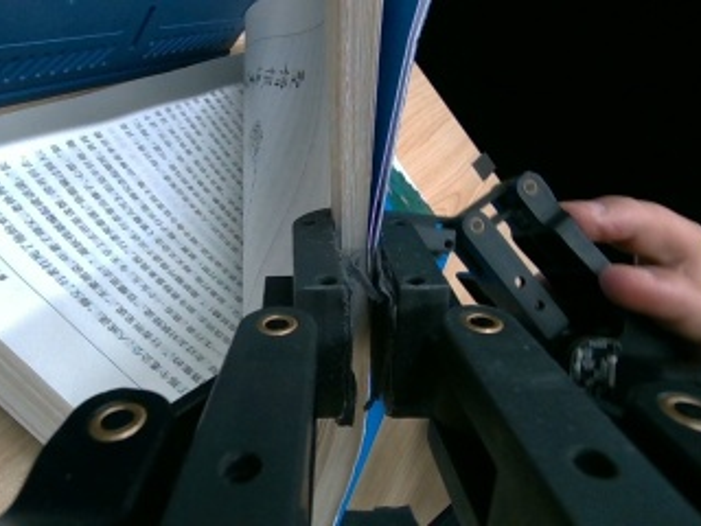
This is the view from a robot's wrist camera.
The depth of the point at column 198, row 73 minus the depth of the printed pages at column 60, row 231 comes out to 3.2 inches.
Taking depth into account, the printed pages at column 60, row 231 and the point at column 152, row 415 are 5.4 inches apart.
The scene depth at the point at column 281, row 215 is 6.8 inches.
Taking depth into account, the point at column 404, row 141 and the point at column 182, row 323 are 10.5 inches apart.
